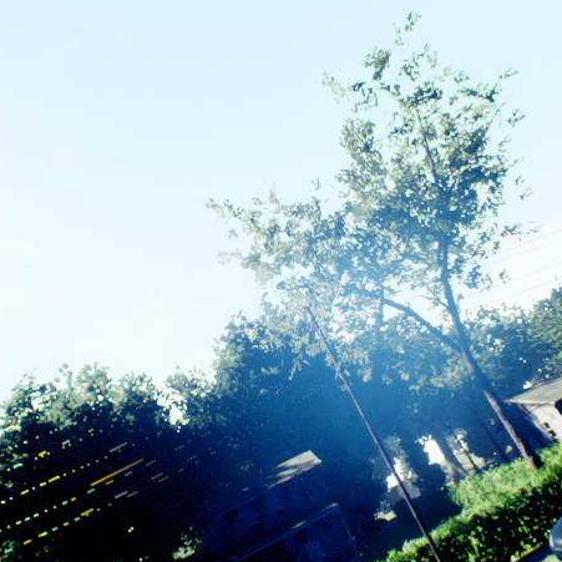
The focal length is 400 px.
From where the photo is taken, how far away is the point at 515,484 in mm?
16384

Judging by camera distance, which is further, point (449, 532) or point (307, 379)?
point (307, 379)

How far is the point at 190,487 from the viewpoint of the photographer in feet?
145

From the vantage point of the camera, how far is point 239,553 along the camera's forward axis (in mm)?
27805

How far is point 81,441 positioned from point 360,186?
4653 centimetres

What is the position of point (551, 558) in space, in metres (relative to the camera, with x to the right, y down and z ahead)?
(9.46, 9.72, 13.20)

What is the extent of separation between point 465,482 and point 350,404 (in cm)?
2684

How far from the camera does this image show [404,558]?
15.3 m

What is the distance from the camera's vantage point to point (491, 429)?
7361 cm

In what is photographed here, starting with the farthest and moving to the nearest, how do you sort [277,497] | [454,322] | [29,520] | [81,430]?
[81,430]
[29,520]
[277,497]
[454,322]

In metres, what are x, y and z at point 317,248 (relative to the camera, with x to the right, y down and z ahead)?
(1.81, -1.52, 19.21)

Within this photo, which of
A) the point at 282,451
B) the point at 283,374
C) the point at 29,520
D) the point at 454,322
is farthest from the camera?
the point at 282,451

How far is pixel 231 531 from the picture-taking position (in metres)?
32.2

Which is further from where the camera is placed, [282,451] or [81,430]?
[282,451]

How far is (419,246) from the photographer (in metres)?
23.8

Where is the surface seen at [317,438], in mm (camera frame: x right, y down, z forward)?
(5065, 21440, 53510)

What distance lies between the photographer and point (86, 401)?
49.5m

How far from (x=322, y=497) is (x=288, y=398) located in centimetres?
2284

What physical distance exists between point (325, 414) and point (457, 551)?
41.6m

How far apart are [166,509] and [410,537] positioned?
3098cm

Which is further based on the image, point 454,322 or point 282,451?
point 282,451

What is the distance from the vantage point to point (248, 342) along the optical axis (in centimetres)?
6268

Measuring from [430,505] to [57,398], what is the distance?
45892 millimetres
